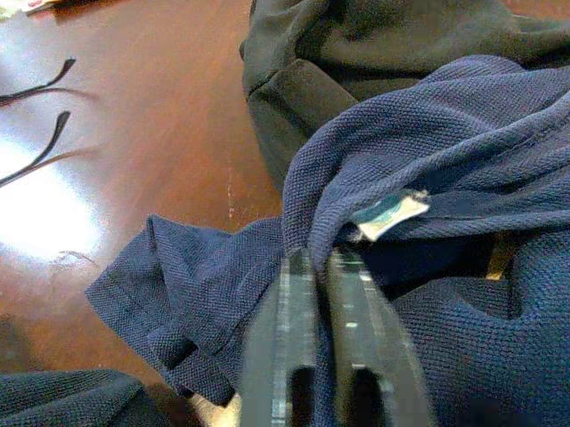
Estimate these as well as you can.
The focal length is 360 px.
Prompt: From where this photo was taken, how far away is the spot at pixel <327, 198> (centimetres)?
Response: around 10.1 centimetres

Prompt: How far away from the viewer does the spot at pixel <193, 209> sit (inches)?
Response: around 8.8 inches

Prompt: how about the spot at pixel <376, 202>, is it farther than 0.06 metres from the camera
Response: yes

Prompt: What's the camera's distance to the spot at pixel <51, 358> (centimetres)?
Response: around 18.4 centimetres

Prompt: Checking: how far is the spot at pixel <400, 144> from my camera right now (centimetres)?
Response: around 10.7 centimetres

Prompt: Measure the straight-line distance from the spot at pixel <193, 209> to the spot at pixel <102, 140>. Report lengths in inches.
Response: around 4.5 inches

